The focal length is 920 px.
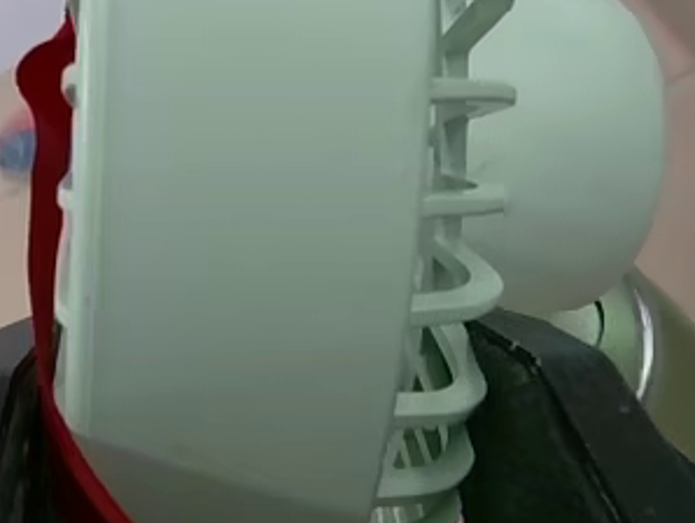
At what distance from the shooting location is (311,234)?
6.5cm

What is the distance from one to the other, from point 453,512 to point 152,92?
4.7cm

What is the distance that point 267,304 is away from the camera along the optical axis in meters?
0.065

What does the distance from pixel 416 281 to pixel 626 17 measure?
0.183 feet

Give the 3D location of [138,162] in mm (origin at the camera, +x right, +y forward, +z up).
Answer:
(-14, 62, 7)

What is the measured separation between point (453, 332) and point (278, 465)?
2.2cm

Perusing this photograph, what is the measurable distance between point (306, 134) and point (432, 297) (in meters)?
0.017

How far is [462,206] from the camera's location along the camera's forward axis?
0.237ft

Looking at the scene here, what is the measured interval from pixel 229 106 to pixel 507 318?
39mm

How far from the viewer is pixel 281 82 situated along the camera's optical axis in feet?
0.209

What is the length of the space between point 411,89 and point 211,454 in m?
0.030

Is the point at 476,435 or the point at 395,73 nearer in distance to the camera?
the point at 395,73

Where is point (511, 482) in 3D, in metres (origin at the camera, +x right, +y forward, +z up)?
(0.014, 0.080, -0.019)

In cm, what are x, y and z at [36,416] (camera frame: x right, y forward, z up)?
(-2.5, 7.0, -1.2)

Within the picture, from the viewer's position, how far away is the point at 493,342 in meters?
0.085

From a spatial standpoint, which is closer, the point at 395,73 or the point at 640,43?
the point at 395,73

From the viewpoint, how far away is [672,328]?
0.651 ft

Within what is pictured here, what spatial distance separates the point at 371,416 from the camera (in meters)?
0.068

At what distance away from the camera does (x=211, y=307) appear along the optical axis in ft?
0.209

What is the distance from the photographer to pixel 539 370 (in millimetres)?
79
